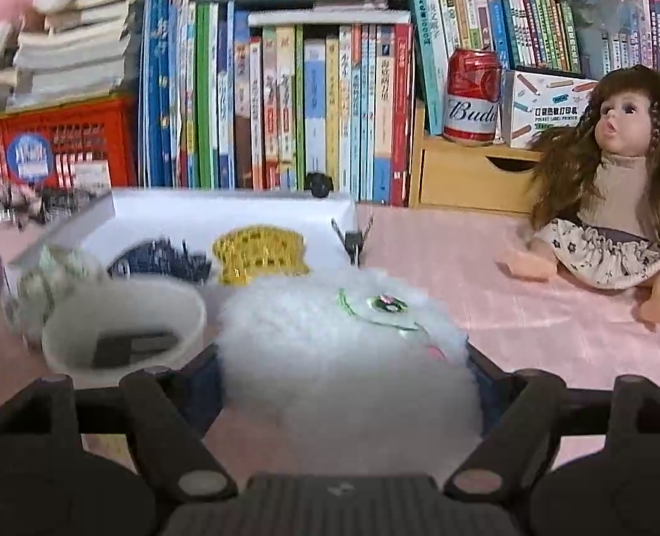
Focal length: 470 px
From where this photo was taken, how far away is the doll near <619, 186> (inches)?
15.3

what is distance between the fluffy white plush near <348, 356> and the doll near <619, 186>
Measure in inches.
15.7

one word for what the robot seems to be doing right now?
Grasping

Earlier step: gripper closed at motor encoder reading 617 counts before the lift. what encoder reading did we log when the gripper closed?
617 counts

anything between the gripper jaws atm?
Yes, a fluffy white object is between the jaws.

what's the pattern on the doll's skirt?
The skirt is a pale fabric with a dark floral-looking print.

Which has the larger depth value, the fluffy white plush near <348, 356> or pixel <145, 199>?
pixel <145, 199>

